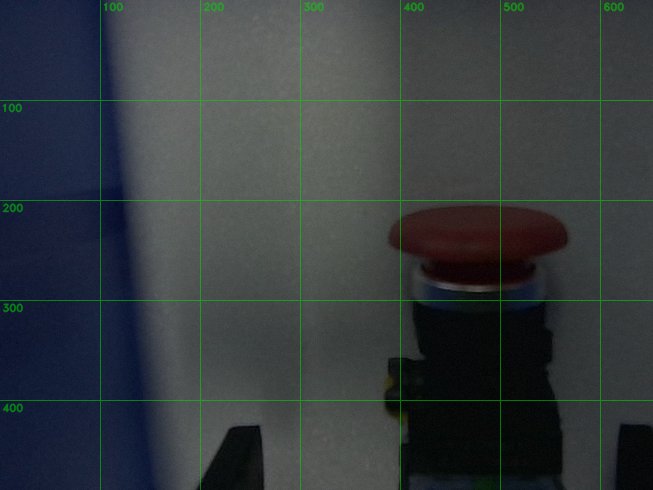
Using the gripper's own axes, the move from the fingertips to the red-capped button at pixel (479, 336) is 0.005 m to the right, 0.036 m up and 0.026 m back.
